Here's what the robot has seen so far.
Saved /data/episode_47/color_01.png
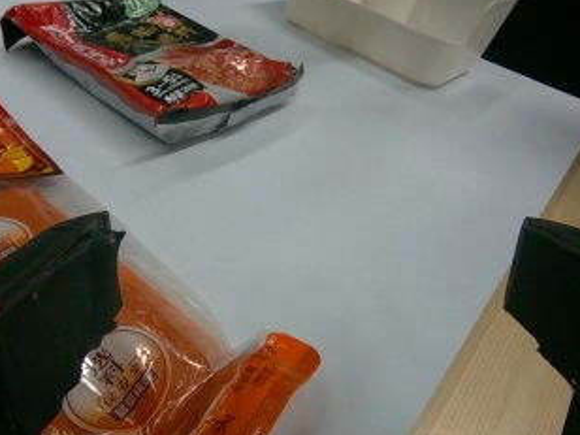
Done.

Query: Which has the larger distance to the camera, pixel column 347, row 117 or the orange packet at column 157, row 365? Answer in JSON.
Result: {"estimate": "pixel column 347, row 117"}
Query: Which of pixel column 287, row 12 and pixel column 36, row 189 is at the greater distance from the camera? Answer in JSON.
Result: {"estimate": "pixel column 287, row 12"}
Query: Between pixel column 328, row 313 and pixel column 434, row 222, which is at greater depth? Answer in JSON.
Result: {"estimate": "pixel column 434, row 222"}
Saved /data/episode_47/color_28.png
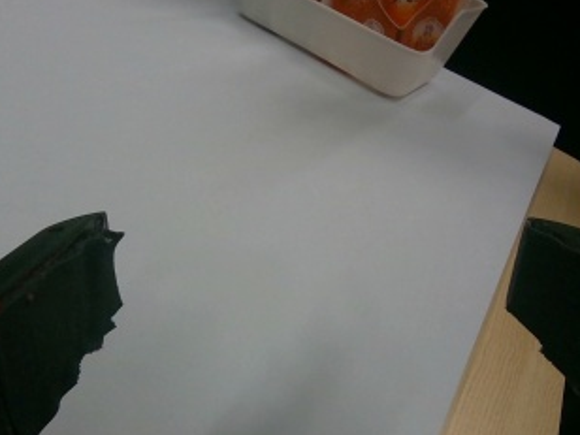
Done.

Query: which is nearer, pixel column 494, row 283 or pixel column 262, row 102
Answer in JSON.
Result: {"estimate": "pixel column 494, row 283"}
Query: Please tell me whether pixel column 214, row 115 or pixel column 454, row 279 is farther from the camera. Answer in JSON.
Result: {"estimate": "pixel column 214, row 115"}
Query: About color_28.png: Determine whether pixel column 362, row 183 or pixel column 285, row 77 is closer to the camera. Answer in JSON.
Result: {"estimate": "pixel column 362, row 183"}
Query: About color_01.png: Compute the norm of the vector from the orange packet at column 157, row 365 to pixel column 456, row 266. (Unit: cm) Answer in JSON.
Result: {"estimate_cm": 18.0}
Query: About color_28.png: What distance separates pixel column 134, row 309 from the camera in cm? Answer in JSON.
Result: {"estimate_cm": 16.6}
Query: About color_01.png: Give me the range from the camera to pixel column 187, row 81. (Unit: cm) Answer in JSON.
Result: {"estimate_cm": 25.4}
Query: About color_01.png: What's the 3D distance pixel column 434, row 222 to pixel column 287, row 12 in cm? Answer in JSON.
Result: {"estimate_cm": 35.5}
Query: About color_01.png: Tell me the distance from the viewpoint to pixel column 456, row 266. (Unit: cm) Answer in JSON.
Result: {"estimate_cm": 24.5}
